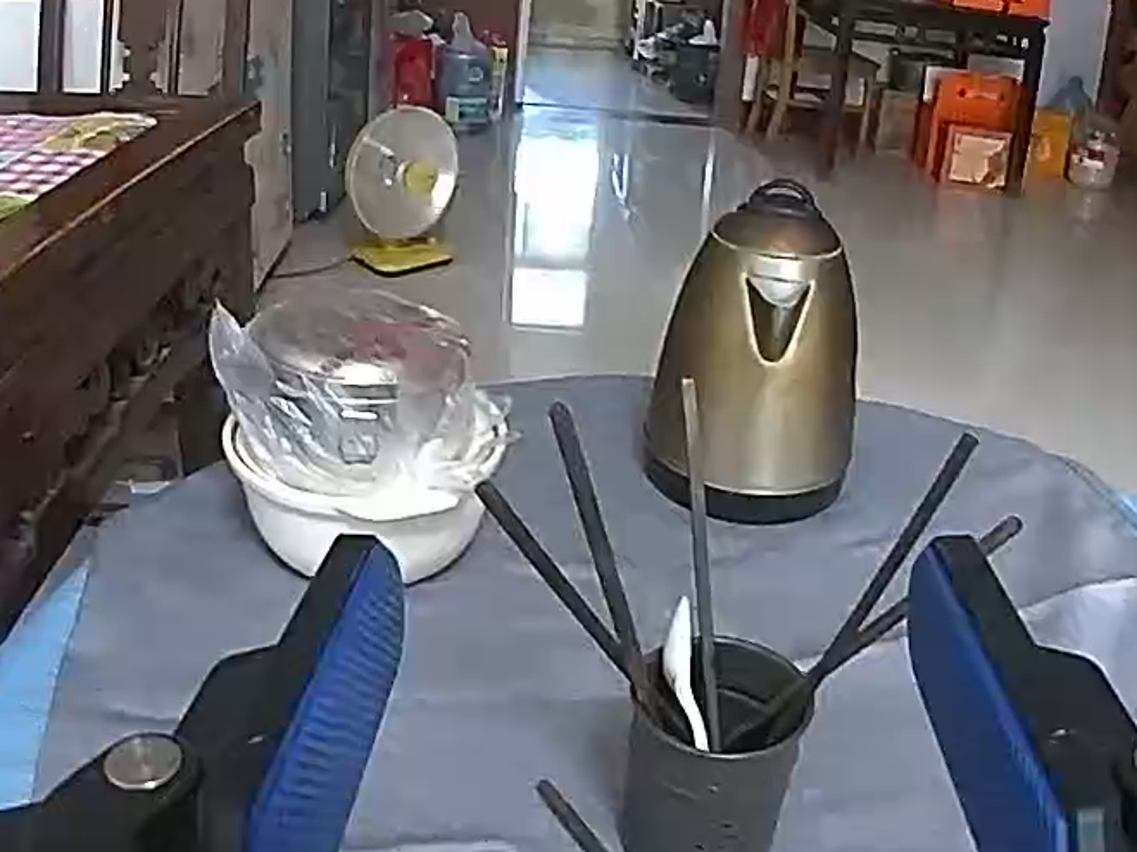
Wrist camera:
Q1. If an ultrasonic sensor beside the lens pinged both, which echo would return last: the bronze kettle near (765, 354) or the dark grey cup near (713, 768)?
A1. the bronze kettle

Q2. Suppose you list the objects from nearest to farthest relative to the camera. Is the bronze kettle near (765, 354) listed later than the dark grey cup near (713, 768)?
A2. yes

